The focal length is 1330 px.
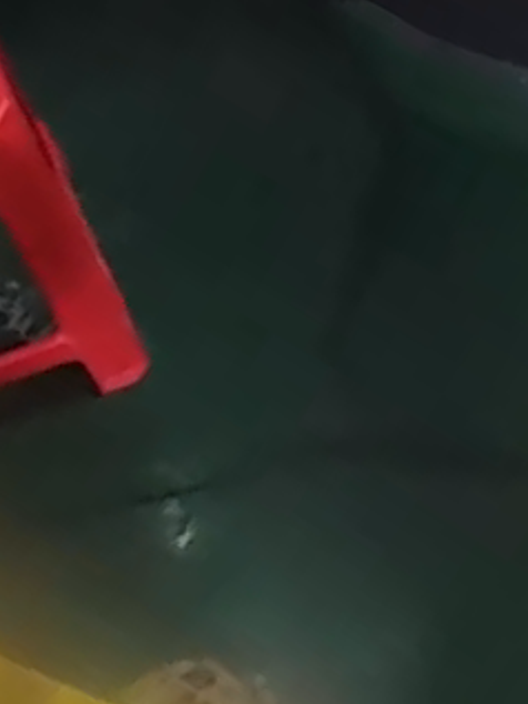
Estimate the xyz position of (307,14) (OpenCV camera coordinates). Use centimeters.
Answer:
(6.3, -49.0, 193.6)

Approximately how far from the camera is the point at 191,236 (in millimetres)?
2097

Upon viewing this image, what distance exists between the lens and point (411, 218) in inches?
62.20

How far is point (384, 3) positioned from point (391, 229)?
49.8 centimetres

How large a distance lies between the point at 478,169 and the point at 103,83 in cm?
64.0

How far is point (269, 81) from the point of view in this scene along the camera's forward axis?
199.3cm

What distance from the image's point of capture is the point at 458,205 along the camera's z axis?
5.166 feet

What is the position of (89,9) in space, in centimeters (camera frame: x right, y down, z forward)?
(-24.3, -47.6, 185.4)

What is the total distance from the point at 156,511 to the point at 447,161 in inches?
20.94

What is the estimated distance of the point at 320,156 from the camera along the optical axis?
6.787 feet

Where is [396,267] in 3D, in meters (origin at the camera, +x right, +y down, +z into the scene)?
(0.157, -0.100, 1.581)

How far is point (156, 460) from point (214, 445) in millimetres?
69

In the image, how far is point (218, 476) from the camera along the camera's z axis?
60.98 inches

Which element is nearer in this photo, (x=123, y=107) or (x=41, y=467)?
(x=41, y=467)

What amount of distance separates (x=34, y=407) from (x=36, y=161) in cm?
39.0

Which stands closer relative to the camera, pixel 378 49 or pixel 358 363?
pixel 358 363

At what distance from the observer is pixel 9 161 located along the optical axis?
1148 mm

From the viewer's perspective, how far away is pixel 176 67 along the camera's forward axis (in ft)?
6.429

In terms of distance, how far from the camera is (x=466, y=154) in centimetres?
155.6

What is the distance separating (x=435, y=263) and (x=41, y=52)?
0.670m
